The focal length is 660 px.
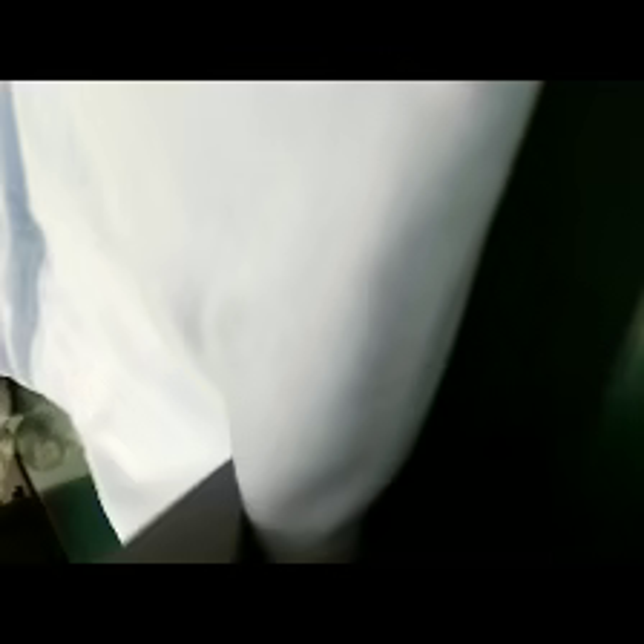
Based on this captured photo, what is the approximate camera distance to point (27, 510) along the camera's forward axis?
583 mm
